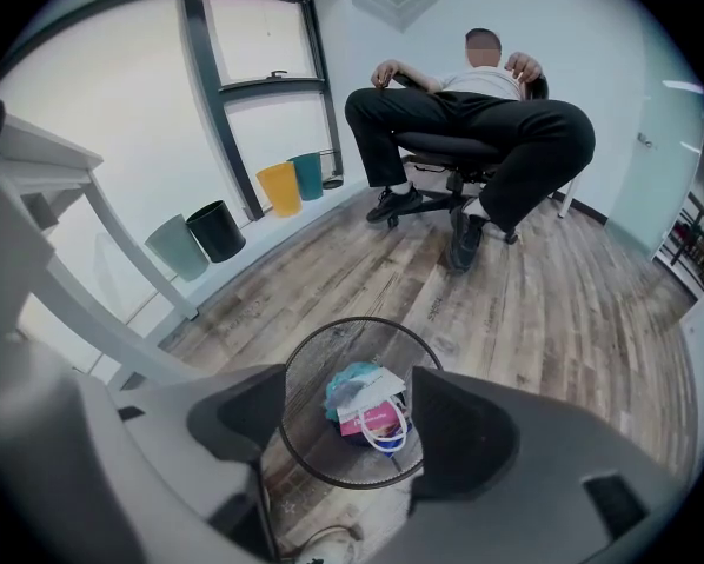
[request] does the bin seen at (305, 365) sit further than 20 centimetres away from the lens
Return JSON.
[reply] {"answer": true}
[request] does the surface at (321, 322) sit further than 30 centimetres away from the lens
Return JSON.
[reply] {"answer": true}
[request] does the surface at (337, 198) sit further than 240 centimetres away from the lens
Return JSON.
[reply] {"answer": false}
